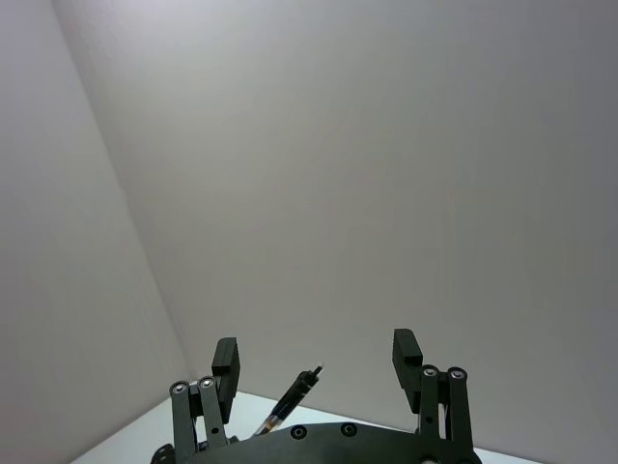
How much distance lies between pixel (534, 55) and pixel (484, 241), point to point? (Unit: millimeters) 166 mm
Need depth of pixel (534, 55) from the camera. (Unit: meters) 0.295 m
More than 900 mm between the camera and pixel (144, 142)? no
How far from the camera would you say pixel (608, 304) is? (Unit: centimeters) 32.3 cm
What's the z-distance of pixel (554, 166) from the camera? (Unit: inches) 12.3 in
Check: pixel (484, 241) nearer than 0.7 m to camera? yes
